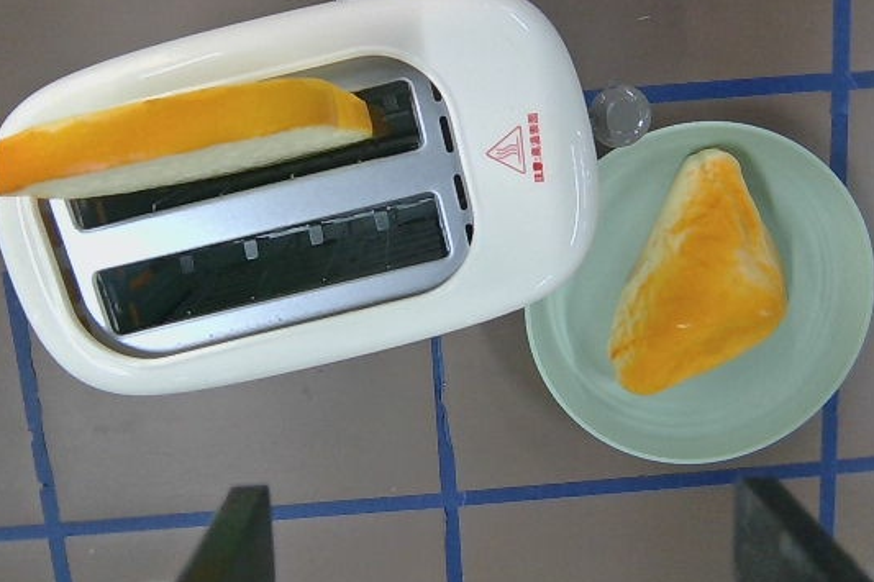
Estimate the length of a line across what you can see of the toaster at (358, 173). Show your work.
True span ≈ 21.8 cm
Edge pixels: (5, 262), (586, 117)
Span in the image = sqrt((586 - 5)^2 + (262 - 117)^2) = 599 px
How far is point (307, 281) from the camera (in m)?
0.298
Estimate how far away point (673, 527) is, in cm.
48.2
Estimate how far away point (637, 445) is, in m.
0.447
